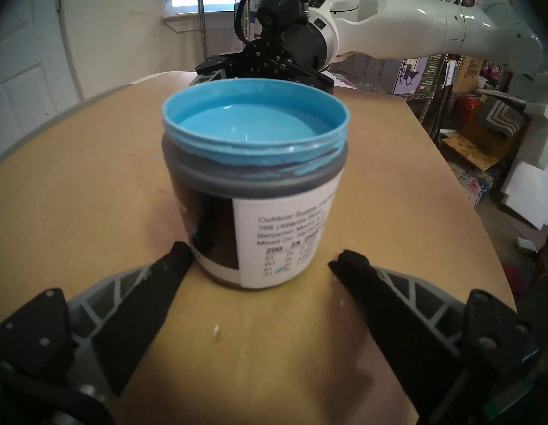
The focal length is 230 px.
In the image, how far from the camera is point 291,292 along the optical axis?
11.1 centimetres

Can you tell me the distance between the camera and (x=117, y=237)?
0.403 feet

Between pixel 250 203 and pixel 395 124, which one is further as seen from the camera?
pixel 395 124

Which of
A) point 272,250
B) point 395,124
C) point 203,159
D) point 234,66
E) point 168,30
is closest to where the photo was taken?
point 203,159

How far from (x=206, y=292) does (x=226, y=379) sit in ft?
0.13

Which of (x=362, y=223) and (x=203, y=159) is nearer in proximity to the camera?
(x=203, y=159)

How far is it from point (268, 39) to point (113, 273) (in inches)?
9.48

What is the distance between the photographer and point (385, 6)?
23.6 cm

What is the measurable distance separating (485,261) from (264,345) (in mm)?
152

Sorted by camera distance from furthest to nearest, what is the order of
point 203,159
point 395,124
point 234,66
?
point 395,124, point 234,66, point 203,159

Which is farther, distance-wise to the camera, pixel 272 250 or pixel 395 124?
pixel 395 124

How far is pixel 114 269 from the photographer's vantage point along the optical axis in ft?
0.35

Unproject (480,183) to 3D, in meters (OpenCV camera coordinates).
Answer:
(1.388, -0.189, 1.323)

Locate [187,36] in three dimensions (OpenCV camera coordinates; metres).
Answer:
(-0.357, -0.733, 0.817)

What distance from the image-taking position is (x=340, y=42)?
0.27m

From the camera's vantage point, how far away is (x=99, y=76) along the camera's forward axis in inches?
29.63

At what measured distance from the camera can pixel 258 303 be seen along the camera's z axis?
0.348 ft

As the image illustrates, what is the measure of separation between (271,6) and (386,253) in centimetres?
22.2

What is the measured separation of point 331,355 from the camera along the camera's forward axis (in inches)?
3.60

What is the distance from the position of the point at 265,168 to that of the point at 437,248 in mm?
134

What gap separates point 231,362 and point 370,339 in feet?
0.20

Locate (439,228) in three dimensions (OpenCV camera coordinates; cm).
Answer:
(11.7, 1.2, 14.9)

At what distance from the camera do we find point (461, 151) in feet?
4.79
